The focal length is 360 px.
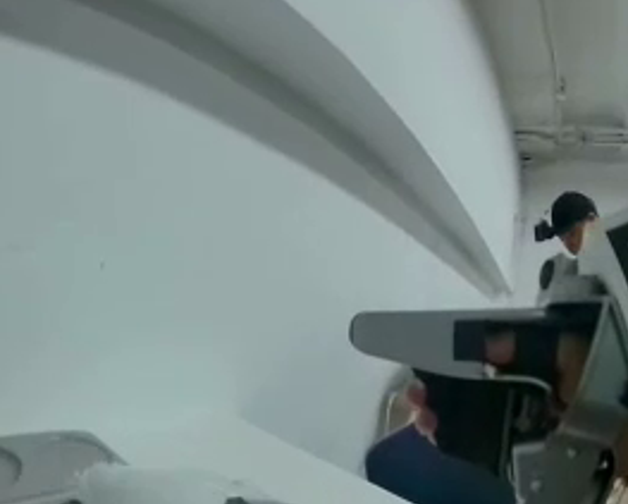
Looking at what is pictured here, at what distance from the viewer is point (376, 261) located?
1.216 meters

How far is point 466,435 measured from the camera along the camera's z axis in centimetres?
19.8

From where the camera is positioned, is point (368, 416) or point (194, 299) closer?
point (194, 299)

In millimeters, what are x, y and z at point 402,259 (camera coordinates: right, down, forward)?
(319, 22, 1425)

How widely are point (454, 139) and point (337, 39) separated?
2.809ft

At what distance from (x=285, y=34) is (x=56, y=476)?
2.370 ft

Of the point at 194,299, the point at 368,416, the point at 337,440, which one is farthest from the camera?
the point at 368,416

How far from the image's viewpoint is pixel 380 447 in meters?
0.955

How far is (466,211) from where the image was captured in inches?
63.11

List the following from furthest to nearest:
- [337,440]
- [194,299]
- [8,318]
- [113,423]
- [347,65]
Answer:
[337,440] → [347,65] → [194,299] → [113,423] → [8,318]

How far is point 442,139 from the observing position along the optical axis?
1254 millimetres

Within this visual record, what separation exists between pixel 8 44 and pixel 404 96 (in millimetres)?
848

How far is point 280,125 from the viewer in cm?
78.3

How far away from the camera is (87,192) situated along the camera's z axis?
1.383ft

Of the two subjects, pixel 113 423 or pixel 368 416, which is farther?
pixel 368 416

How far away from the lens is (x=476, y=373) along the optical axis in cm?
17.3

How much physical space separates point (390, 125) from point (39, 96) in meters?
0.785

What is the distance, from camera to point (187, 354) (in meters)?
0.579

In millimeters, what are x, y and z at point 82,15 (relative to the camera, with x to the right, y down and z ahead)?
(-279, -356, 412)

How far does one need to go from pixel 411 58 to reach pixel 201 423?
1.042 m

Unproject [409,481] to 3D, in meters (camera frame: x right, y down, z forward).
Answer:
(0.281, 0.544, 0.855)

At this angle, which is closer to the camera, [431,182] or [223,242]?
[223,242]

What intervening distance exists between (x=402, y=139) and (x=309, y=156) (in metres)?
0.298
